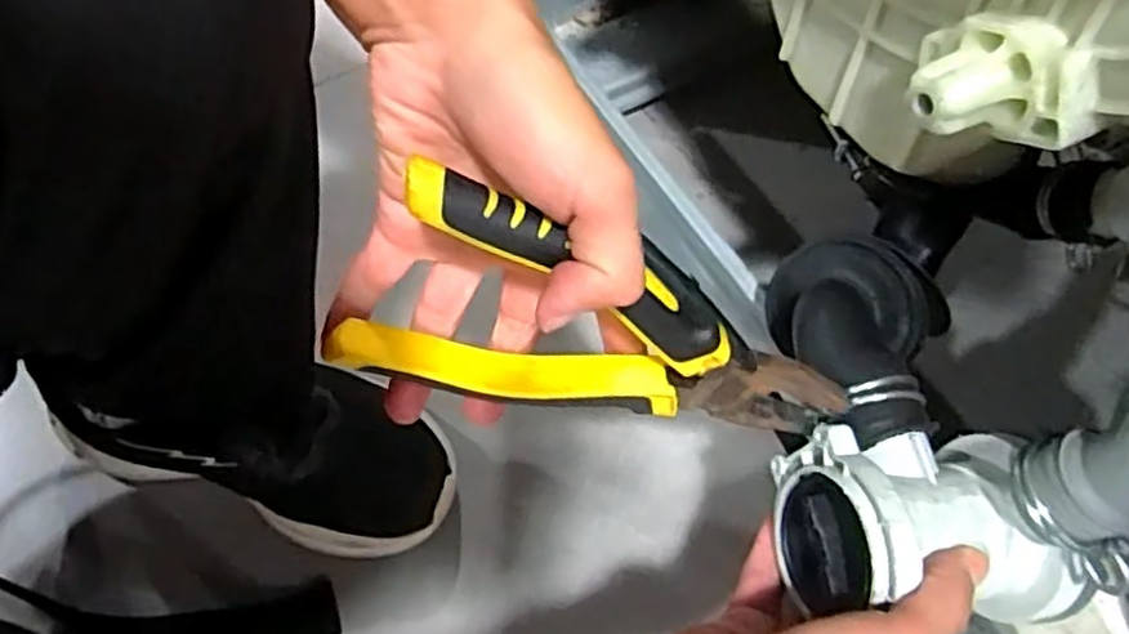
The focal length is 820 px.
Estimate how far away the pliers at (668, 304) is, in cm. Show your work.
Edges: (324, 340), (845, 406)
Real span across the line of sight ≈ 18.6 cm
Span in the image = √((845 - 324)² + (406 - 340)²) = 525 px
Depth = focal length · real span / span in the image = 820 · 18.6 / 525 = 29.1 cm
